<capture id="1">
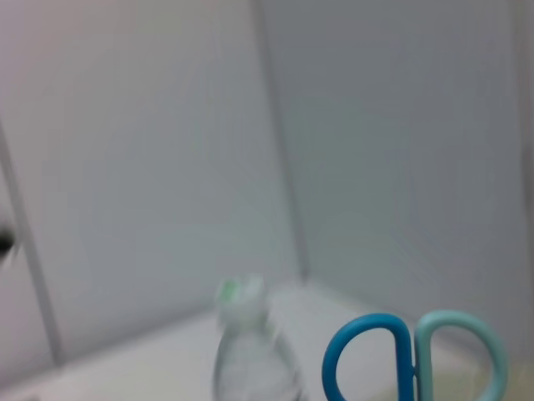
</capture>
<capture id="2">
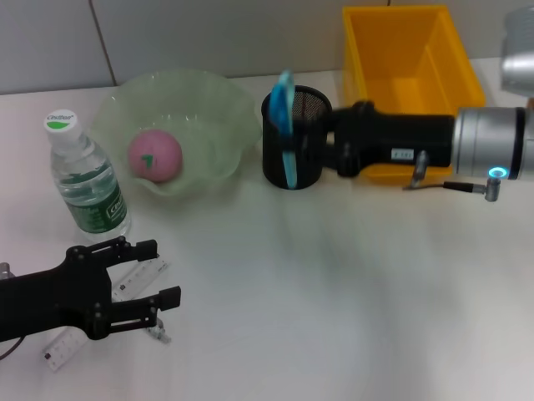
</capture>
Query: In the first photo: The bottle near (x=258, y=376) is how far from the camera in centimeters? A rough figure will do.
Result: 37 cm.
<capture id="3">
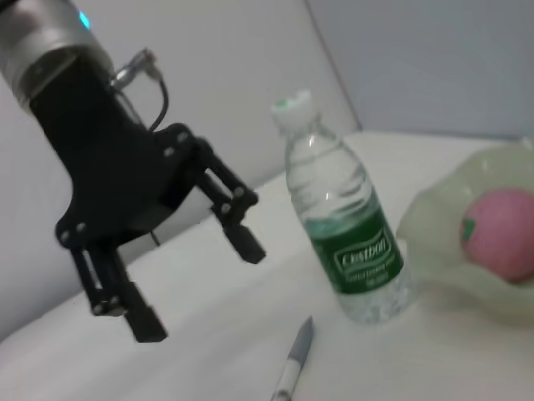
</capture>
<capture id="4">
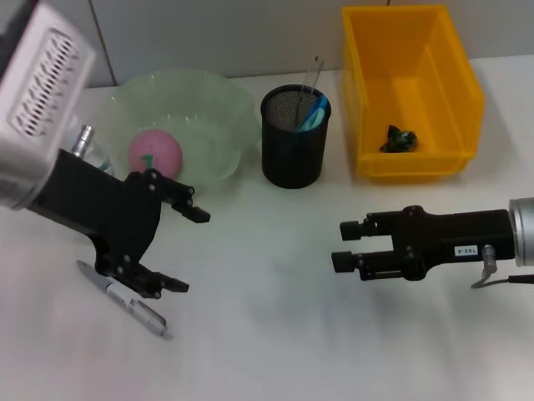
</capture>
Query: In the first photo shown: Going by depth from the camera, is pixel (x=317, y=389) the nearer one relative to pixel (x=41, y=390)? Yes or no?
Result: Yes.
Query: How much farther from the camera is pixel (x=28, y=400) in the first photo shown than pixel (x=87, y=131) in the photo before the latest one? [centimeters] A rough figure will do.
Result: 37 cm.
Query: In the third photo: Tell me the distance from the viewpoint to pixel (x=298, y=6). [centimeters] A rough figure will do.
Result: 86 cm.
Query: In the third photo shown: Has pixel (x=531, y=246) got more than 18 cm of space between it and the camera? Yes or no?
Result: Yes.
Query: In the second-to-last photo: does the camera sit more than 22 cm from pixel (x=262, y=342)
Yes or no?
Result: Yes.
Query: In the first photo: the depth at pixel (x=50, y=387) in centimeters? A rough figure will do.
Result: 73 cm.
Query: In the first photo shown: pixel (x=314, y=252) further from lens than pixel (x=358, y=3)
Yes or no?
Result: Yes.
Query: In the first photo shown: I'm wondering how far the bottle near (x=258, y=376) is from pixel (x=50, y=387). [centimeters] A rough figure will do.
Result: 46 cm.
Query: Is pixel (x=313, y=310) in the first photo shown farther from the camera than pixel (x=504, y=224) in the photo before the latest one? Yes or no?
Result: Yes.
